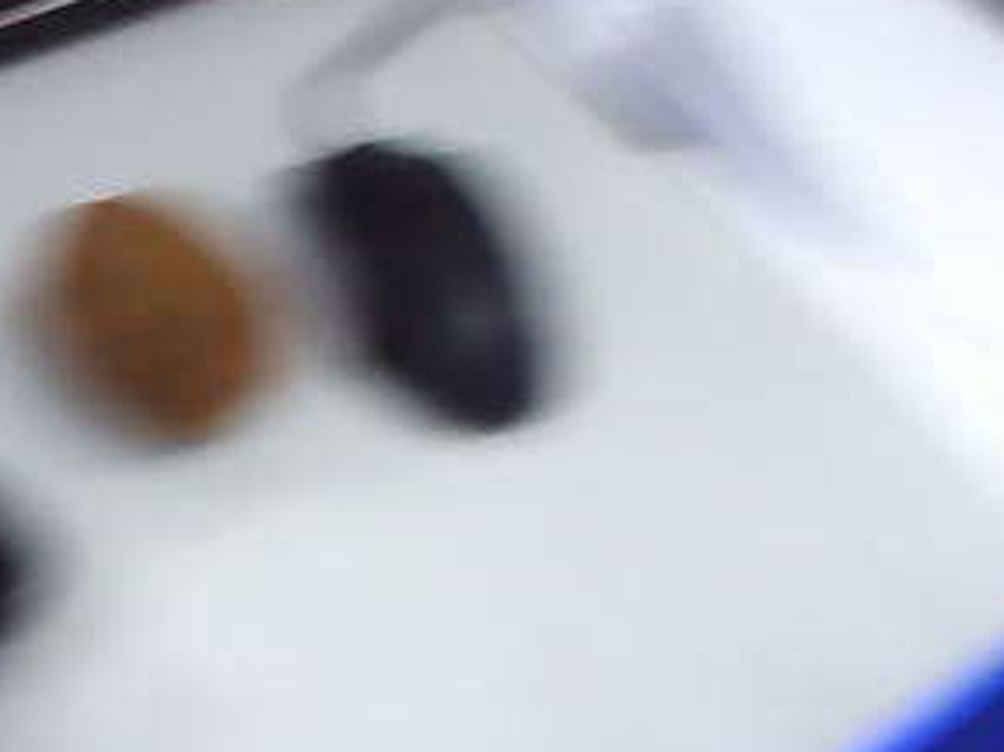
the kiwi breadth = 6.7 cm
